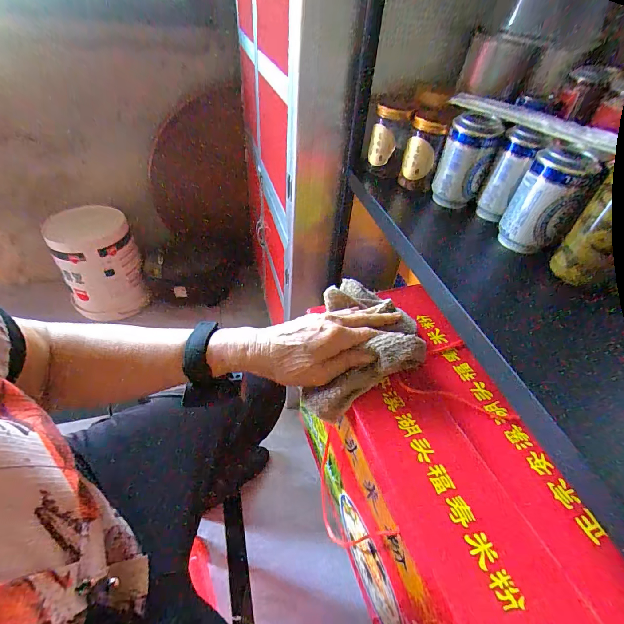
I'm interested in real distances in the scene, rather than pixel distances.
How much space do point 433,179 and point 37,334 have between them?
53.1 centimetres

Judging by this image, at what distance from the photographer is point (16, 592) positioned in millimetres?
184

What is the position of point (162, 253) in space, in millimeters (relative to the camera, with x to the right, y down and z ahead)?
(-555, -217, 1247)

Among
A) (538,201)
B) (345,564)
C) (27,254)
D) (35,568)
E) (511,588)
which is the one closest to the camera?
(35,568)

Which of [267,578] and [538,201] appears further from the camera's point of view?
[267,578]

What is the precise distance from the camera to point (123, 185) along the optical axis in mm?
1122

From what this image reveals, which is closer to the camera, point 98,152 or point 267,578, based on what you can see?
point 267,578

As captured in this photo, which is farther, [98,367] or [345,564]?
[345,564]

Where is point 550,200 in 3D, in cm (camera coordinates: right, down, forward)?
(27.0, -12.6, 38.0)

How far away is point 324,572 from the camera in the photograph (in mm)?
804

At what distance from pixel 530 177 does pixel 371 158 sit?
0.238 meters

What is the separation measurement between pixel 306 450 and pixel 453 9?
40.09 inches

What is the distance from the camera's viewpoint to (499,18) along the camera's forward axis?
0.438m

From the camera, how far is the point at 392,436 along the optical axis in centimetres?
32.5

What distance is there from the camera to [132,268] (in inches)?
49.41

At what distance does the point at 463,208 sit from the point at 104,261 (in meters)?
1.179

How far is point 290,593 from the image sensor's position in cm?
79.0

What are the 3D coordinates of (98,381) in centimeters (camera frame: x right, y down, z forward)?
(-21.3, 6.9, 33.5)

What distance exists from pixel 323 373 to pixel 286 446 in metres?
0.790

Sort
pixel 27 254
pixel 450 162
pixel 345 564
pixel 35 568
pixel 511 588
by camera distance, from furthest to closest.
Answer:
pixel 27 254 > pixel 345 564 > pixel 450 162 > pixel 511 588 > pixel 35 568

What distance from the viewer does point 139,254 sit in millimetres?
1240

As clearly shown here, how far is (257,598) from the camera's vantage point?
788mm

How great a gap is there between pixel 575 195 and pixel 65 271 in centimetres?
141.5
